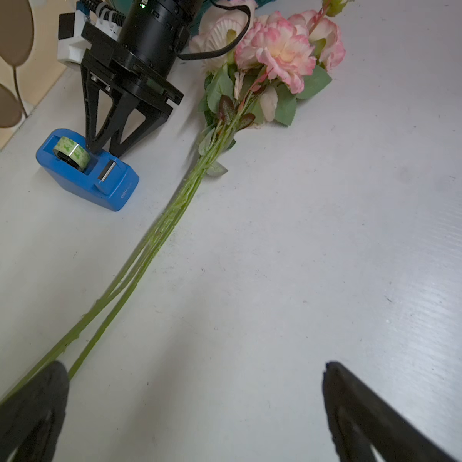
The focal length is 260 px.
> If the bouquet were spun around to face directly toward the blue tape dispenser, which side of the picture would it be facing, left or right?
A) left B) right
A
> If the hand sits mid-frame, which side of it, right or left, has less room to spare because of the blue tape dispenser?
A) left B) right
A
> In the camera image, does the bouquet fail to be on the gripper's left?
A) yes B) no
A
